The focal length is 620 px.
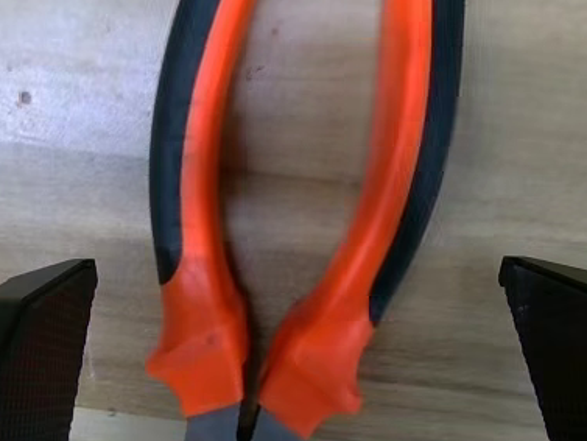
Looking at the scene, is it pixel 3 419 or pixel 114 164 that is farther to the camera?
pixel 114 164

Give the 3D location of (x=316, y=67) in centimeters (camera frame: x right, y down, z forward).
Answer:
(0.4, -2.8, 11.4)

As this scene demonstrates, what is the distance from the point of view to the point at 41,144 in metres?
0.12

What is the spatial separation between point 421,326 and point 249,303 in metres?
0.03

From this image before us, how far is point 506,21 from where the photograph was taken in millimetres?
115

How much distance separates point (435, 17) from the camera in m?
0.10

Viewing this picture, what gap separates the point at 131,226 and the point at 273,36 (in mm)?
46

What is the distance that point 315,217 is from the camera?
0.12m

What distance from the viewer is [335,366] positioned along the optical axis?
10.8 cm

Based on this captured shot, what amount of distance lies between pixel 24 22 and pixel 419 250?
0.290 feet

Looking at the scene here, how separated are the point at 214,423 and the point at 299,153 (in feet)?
0.17

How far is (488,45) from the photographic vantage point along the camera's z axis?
115 mm

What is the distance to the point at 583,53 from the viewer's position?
116 millimetres

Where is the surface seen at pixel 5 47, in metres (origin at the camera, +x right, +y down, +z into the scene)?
(-0.056, -0.034, 0.115)

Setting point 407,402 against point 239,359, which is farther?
point 407,402

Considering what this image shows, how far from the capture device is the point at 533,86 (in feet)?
0.38

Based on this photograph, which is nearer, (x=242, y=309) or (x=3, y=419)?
(x=3, y=419)

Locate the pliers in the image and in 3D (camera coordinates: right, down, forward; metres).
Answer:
[203, 183], at (-0.015, -0.006, 0.104)
